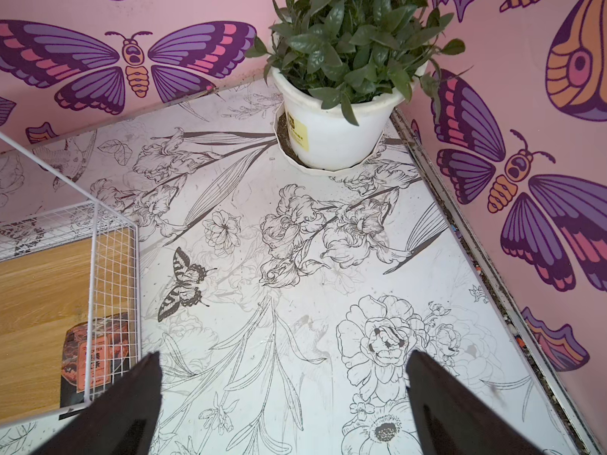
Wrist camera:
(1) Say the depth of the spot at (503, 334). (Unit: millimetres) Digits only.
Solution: 317
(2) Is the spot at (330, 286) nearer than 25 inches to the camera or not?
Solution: yes
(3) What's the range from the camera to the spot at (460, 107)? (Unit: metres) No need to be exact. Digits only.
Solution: 0.35
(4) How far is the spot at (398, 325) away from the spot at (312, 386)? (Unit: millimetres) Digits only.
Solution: 121
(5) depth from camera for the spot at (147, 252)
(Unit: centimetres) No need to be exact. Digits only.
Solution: 34
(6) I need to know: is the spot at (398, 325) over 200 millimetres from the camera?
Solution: yes
